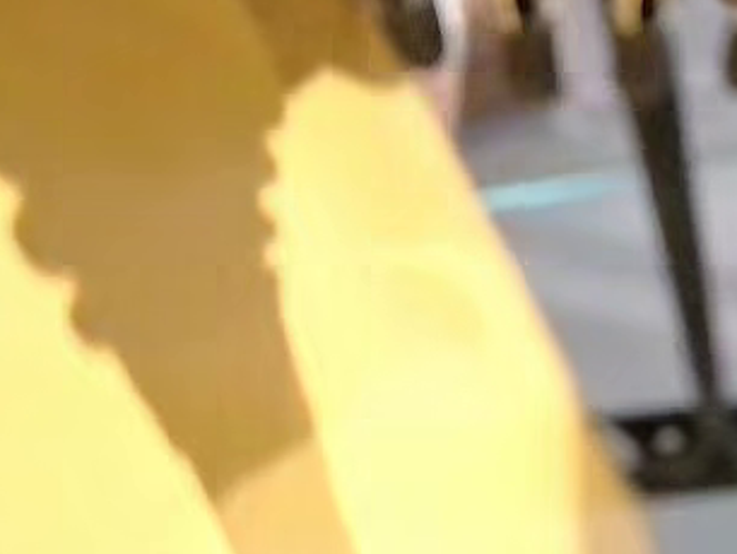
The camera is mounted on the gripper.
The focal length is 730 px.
Q1. Estimate depth: the spot at [196, 386].
(1) 58.1 cm
(2) 27.1 cm
(3) 12.7 cm
(4) 124.2 cm
A1. 3

Q2. Judging from the image, how far is the spot at [196, 386] from the spot at [133, 482]?
(1) 1.9 cm
(2) 0.9 cm
(3) 0.4 cm
(4) 0.2 cm
A2. 1

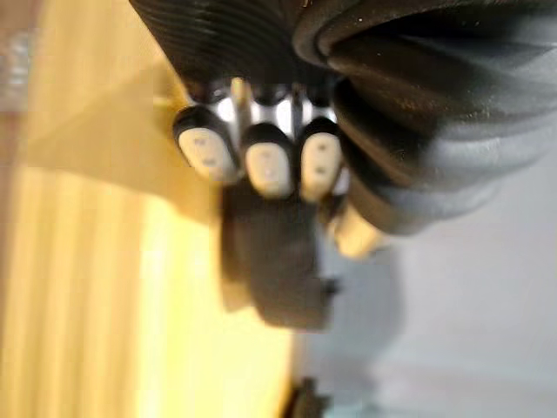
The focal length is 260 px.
Q3. Estimate depth: the spot at [243, 296].
(1) 15.4 cm
(2) 8.5 cm
A3. 1

Q4. Judging from the image, how far is the spot at [231, 80] from the spot at [424, 192]?
(1) 13.3 cm
(2) 6.9 cm
(3) 25.7 cm
A4. 2

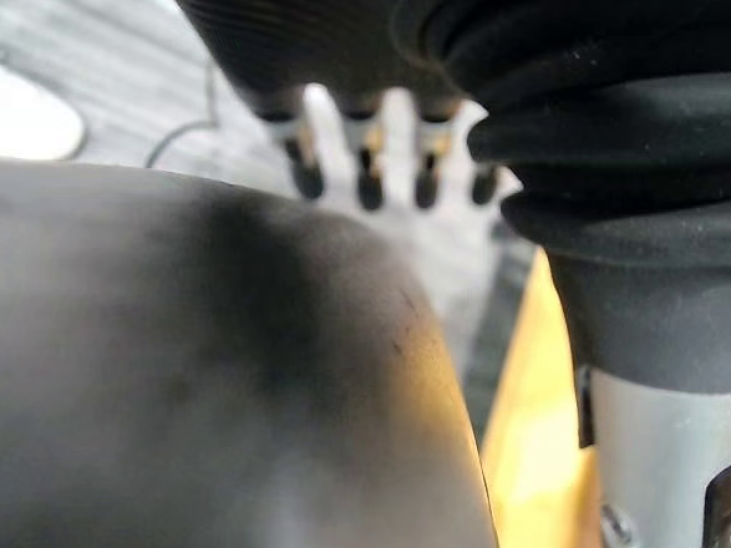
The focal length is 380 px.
Q5. Estimate depth: the spot at [156, 140].
(1) 36.8 cm
(2) 53.0 cm
A5. 2

Q6. Judging from the image, how far is the spot at [202, 477] from the spot at [148, 84]?
(1) 6.7 cm
(2) 28.8 cm
(3) 59.6 cm
(4) 13.9 cm
A6. 3

